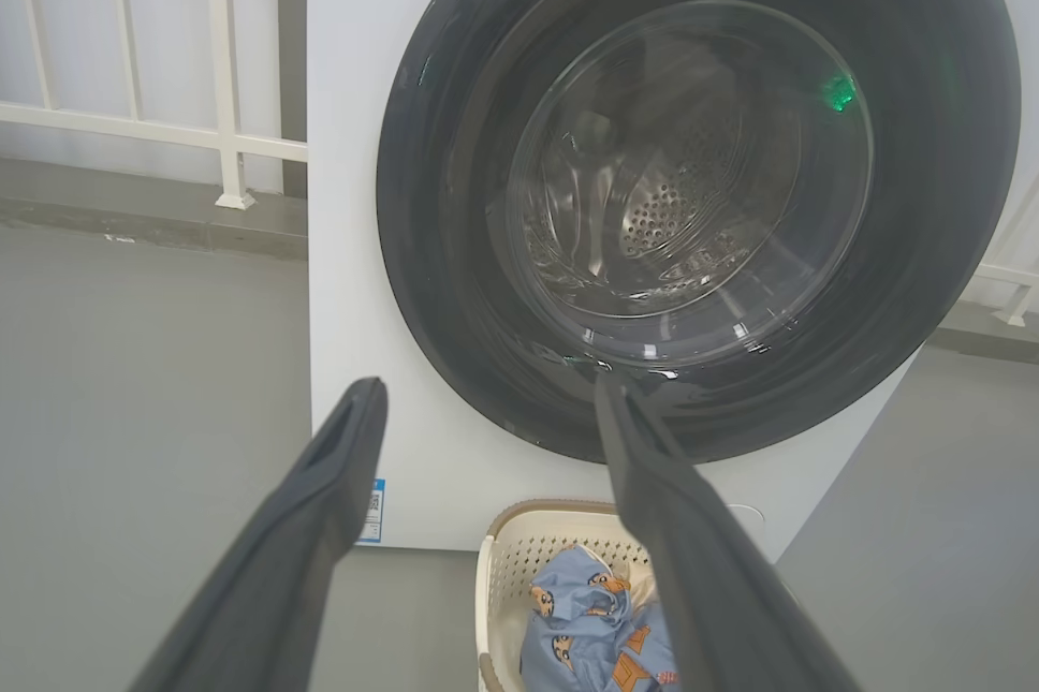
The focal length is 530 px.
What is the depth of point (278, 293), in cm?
103.6
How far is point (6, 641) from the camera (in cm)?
45.8
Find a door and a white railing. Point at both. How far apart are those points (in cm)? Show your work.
Door: pixel (465, 294), depth ≈ 42.2 cm
White railing: pixel (33, 112), depth ≈ 97.6 cm
Difference across the image ≈ 93.8 cm
Depth difference = 97.6 − 42.2 = 55.4 cm
Total distance = √(difference across the image² + depth difference²) = √(93.8² + 55.4²) = 108.9 cm
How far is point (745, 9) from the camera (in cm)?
35.7
